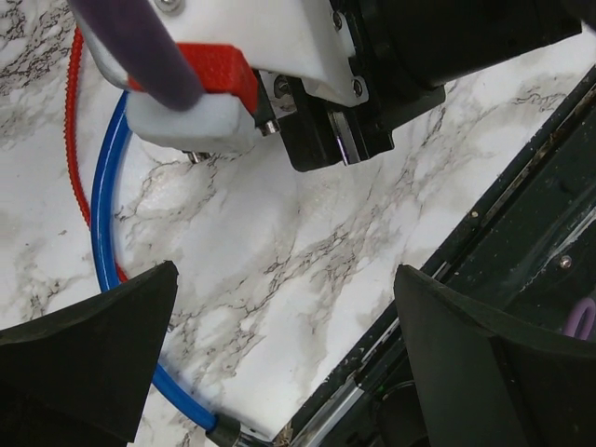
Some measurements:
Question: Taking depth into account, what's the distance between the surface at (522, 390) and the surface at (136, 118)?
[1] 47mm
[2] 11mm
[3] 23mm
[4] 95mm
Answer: 4

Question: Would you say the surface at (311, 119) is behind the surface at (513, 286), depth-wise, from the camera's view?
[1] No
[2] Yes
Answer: 1

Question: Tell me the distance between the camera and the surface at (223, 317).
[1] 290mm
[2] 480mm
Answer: 1

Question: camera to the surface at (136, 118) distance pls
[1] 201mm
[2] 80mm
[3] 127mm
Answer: 2

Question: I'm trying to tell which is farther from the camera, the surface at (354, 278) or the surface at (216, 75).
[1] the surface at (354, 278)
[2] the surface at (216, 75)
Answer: 1

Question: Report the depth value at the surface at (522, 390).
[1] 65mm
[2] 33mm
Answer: 1

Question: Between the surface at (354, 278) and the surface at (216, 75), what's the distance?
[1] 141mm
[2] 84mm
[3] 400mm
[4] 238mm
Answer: 4

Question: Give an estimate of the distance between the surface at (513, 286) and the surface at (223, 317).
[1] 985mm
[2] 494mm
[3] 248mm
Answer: 3

